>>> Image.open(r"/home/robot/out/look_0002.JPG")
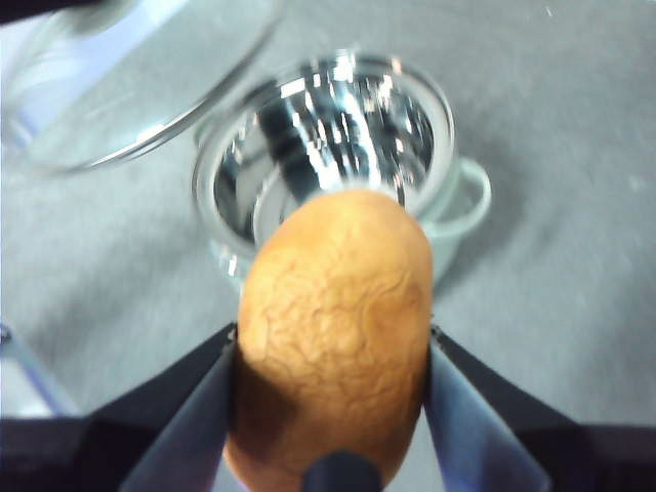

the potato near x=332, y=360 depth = 0.097 m
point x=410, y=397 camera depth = 0.104 m
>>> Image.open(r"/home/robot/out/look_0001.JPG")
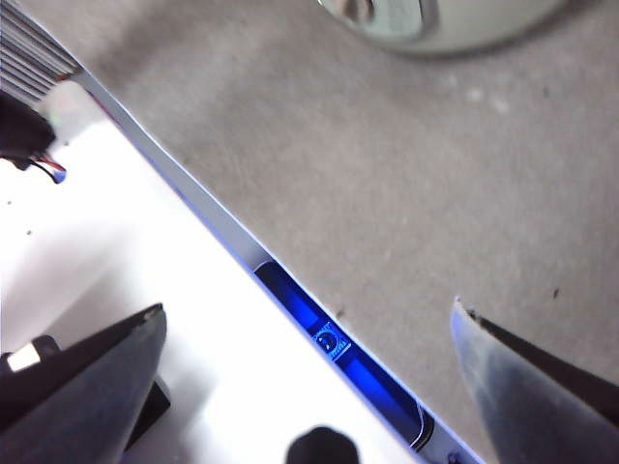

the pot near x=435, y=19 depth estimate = 0.318 m
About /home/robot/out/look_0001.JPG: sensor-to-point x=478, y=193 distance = 0.351 m
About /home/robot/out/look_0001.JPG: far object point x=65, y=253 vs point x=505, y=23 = point x=65, y=253
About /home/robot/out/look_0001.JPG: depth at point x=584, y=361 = 0.305 m
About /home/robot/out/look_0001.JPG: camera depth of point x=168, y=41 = 0.474 m
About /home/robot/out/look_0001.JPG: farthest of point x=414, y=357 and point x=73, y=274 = point x=73, y=274
